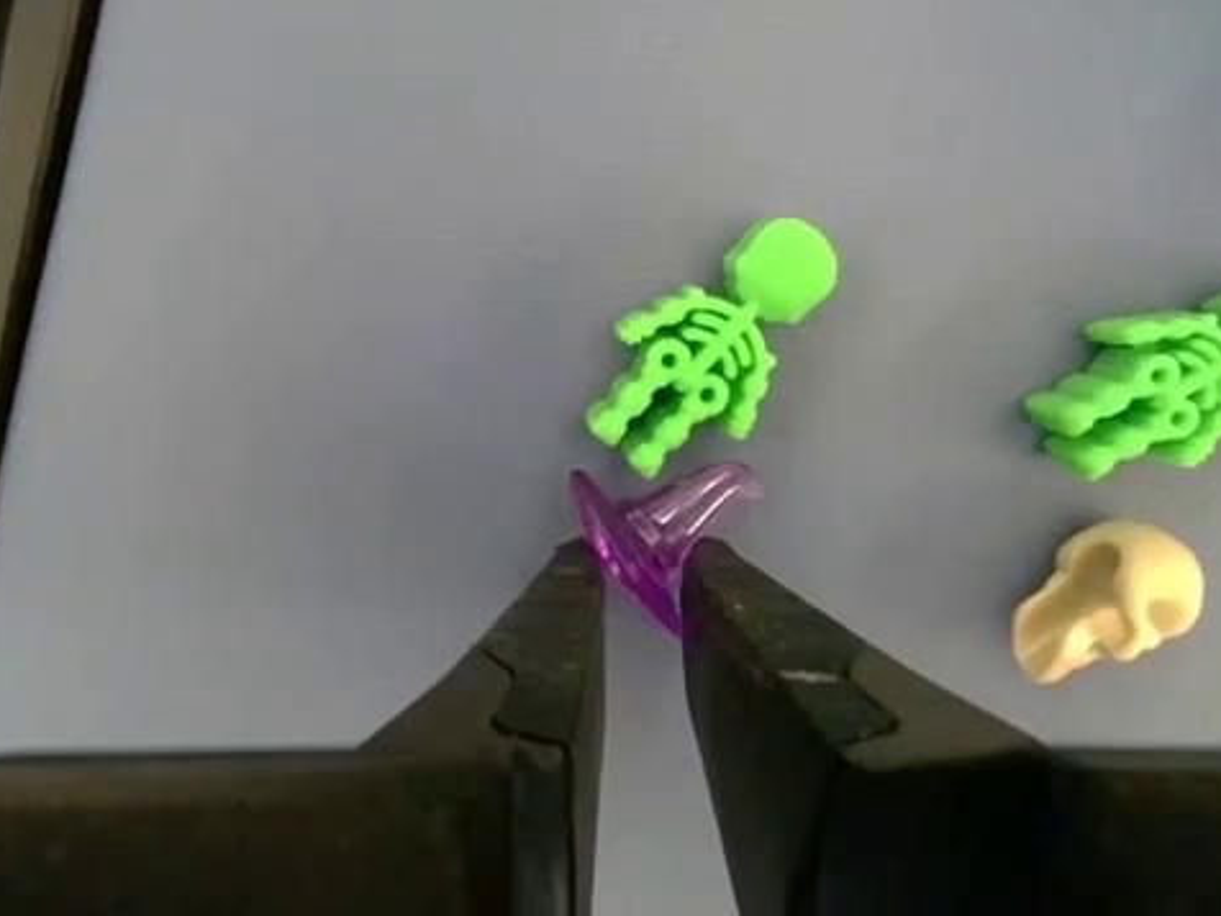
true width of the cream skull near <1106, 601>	17 mm
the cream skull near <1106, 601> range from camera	104 mm
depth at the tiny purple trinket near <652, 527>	107 mm
